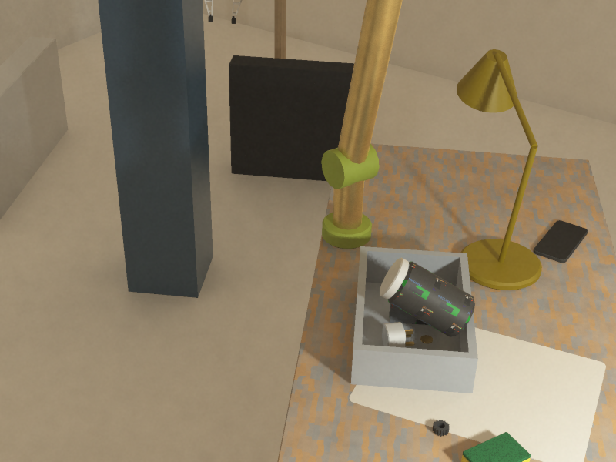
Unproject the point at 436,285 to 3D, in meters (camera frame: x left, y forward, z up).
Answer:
(-0.213, 1.521, -0.090)

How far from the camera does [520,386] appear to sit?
152.9 cm

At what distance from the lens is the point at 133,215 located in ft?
9.896

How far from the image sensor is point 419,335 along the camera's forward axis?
163.1 centimetres

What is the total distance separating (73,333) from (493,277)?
168.9cm

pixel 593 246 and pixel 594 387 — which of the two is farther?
pixel 593 246

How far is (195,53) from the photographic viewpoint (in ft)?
9.234

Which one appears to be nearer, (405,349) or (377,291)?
(405,349)

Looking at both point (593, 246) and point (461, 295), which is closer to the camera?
point (461, 295)

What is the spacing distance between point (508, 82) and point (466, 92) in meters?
0.109

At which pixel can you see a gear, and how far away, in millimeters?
(440, 427), 1445 millimeters

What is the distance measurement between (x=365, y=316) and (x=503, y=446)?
1.273ft

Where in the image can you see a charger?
(396, 335)

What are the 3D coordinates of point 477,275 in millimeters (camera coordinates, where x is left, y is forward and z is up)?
(-325, 1763, -85)

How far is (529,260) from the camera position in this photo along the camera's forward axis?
1809 millimetres

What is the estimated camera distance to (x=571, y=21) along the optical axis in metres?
4.285

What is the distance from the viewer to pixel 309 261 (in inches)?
132.87

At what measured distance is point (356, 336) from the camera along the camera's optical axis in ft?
4.957

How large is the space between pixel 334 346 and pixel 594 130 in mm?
3093
